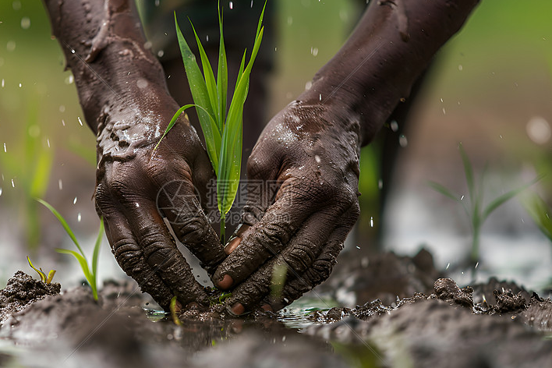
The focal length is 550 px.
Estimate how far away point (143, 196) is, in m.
0.417
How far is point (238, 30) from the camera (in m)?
0.654
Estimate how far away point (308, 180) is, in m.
0.413
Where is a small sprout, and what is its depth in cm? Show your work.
Position in the image: (217, 111)
Edge pixels: (217, 8), (222, 240)
Size in the image = √((222 - 217)² + (240 - 8)²) = 232 px
Physical size ≈ 18.5 cm
Depth = focal length × physical size / size in the image = 550 × 18.5 / 232 = 43.9 cm
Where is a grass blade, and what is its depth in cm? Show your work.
Position in the image: (199, 99)
Edge pixels: (176, 15), (217, 169)
Size in the image = √((217 - 176)² + (169 - 15)²) = 159 px
Physical size ≈ 12.8 cm
Depth = focal length × physical size / size in the image = 550 × 12.8 / 159 = 44.3 cm
